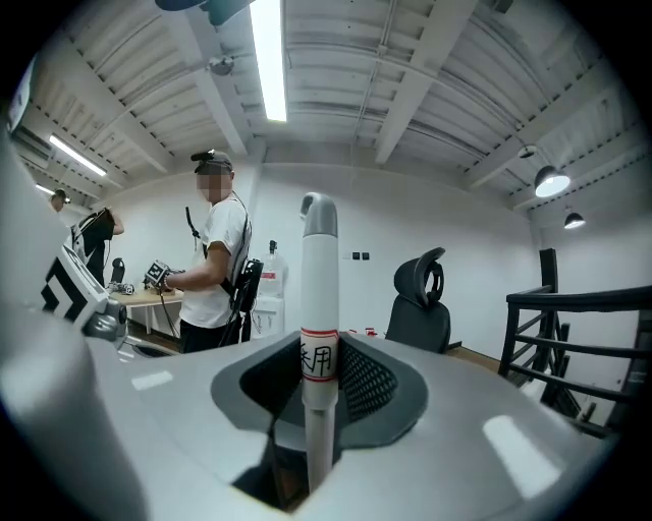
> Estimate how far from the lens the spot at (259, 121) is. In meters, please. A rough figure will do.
1.5
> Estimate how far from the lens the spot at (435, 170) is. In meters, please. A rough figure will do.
1.9
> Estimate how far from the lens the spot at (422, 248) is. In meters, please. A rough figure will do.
1.8
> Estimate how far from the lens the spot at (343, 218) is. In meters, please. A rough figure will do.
1.8
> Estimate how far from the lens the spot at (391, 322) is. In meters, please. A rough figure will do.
0.6
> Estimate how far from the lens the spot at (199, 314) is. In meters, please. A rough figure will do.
0.5
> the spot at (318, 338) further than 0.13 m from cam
no
